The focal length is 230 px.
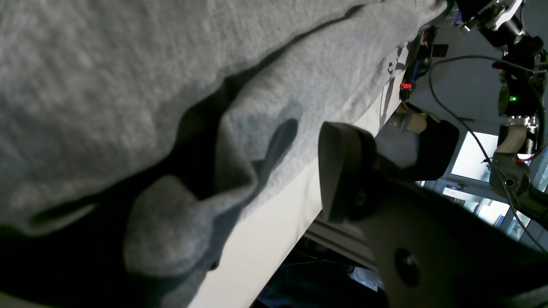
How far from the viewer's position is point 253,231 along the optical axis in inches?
6.90

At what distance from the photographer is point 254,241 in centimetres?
18.2

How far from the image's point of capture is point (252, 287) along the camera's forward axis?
0.659 ft

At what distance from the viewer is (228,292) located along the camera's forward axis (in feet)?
0.565
